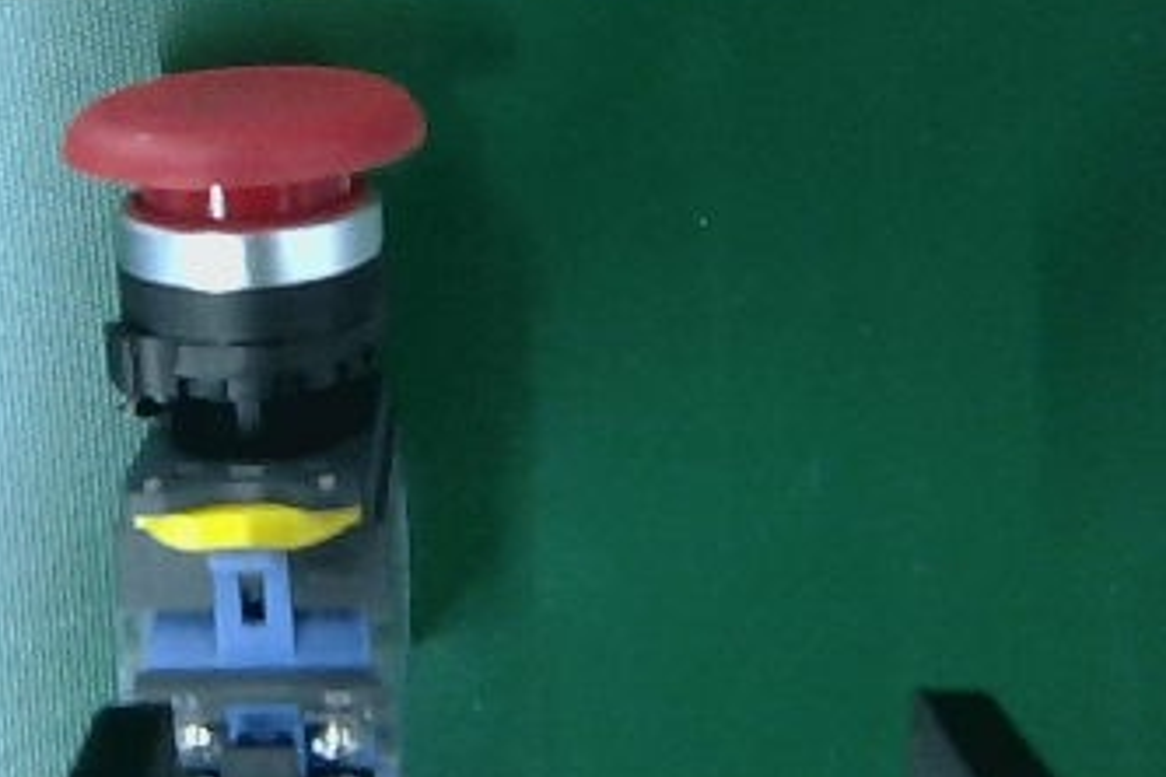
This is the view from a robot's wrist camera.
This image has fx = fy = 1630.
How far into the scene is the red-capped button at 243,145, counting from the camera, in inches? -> 6.9in
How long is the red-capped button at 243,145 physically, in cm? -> 4.0cm
